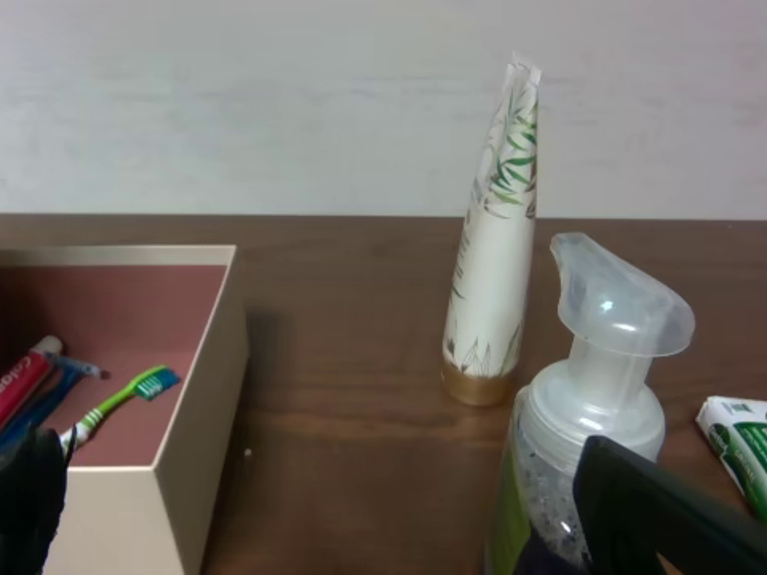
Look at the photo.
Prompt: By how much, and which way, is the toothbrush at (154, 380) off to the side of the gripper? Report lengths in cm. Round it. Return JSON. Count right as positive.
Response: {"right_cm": -12}

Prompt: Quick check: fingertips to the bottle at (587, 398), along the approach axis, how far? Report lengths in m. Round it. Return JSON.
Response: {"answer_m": 0.06}

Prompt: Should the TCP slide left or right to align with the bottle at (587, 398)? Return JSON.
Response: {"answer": "right"}

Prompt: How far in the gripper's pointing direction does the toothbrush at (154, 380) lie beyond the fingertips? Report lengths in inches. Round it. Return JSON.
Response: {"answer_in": 9}

